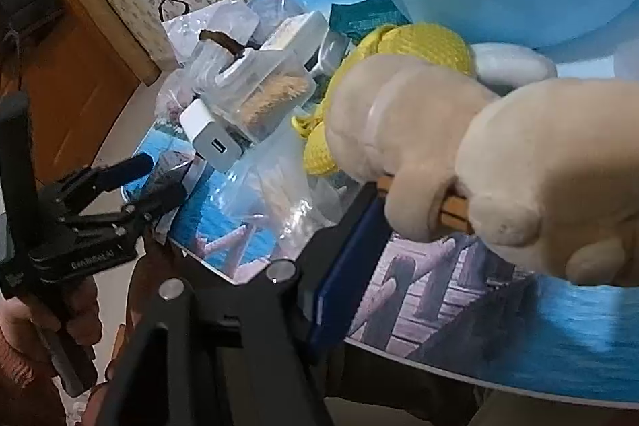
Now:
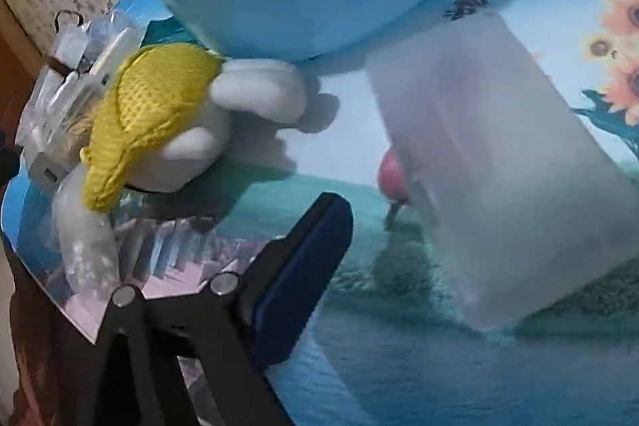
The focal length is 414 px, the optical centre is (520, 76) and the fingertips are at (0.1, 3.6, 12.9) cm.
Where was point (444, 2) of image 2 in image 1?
out of view
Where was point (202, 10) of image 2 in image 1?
out of view
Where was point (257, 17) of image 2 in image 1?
[499, 10]
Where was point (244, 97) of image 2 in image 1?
[512, 74]
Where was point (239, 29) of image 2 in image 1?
[479, 18]
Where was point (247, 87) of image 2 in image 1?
[511, 66]
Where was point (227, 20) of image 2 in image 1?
[467, 10]
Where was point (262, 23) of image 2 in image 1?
[503, 15]
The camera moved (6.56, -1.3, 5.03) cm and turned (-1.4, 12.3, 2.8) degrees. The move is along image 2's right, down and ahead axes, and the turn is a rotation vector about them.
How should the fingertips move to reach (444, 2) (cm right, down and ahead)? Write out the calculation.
Match in image 1: out of view, so can't triangulate
Depth by eye ≈ 22.9 cm
Right of the camera = (x − centre x) × depth / focal length = (444 − 520) × 22.9 / 414 = -4.2 cm
Down from the camera = (y − centre y) × depth / focal length = (2 − 76) × 22.9 / 414 = -4.1 cm
Offset = (right, down, depth) − fingertips = (-4.2, -4.1, 22.9) − (0.1, 3.6, 12.9) = (-4.3, -7.7, 10.0) cm
Between the fingers? no
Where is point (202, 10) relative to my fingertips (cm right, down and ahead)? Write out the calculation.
Match in image 1: out of view, so can't triangulate
Depth by eye ≈ 14.4 cm
Right of the camera ≈ -14.3 cm
Down from the camera ≈ -3.0 cm
Offset = (right, down, depth) − fingertips = (-14.3, -3.0, 14.4) − (0.1, 3.6, 12.9) = (-14.4, -6.6, 1.5) cm
Between the fingers? no
